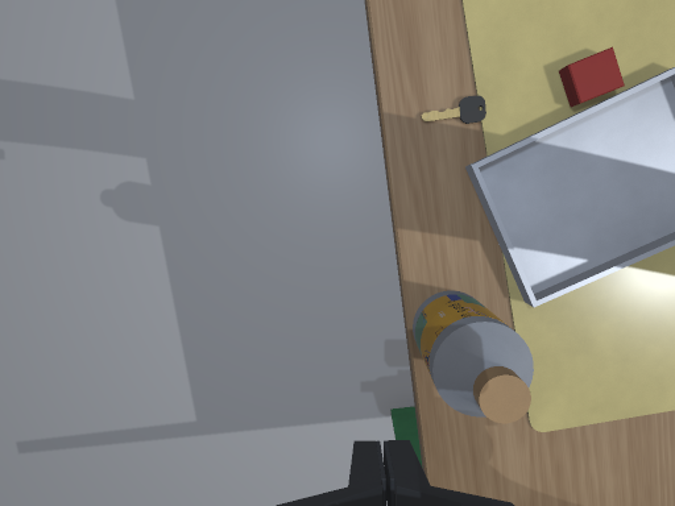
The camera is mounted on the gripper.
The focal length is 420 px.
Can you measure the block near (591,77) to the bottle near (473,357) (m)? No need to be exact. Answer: 0.24 m or so.
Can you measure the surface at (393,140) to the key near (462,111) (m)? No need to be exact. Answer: 0.06 m or so.
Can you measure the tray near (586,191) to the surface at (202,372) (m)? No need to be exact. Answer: 0.97 m or so.
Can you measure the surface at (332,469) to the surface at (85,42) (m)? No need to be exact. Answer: 1.20 m or so.
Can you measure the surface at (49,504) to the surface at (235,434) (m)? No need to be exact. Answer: 0.55 m or so.
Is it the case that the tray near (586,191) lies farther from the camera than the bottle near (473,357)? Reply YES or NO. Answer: YES
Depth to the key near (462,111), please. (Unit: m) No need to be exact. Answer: Estimated at 0.35 m.
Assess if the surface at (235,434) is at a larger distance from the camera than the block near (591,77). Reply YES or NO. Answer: YES
